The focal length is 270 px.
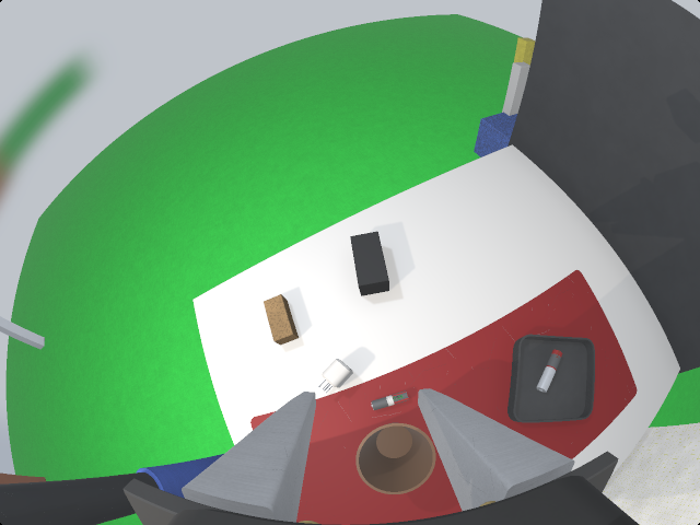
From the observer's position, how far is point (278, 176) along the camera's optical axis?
154.6 cm

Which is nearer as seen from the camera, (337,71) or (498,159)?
(498,159)

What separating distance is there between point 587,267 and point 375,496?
531mm

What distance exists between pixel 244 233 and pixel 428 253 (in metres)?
1.173

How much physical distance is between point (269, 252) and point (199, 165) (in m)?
1.148

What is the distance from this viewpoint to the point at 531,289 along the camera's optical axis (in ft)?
1.253

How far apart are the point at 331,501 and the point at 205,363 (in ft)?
3.342

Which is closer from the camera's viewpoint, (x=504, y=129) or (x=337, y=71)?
(x=504, y=129)

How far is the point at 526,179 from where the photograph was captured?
1.601ft

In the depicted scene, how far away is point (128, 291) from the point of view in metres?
1.331

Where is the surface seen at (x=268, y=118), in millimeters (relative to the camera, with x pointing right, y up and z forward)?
(-663, 1171, 1928)

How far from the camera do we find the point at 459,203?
0.480m

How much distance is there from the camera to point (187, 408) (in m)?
0.965

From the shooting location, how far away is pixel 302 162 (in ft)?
5.166

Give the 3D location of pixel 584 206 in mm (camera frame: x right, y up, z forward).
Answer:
(502, 121, 419)

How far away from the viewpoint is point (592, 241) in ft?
1.305
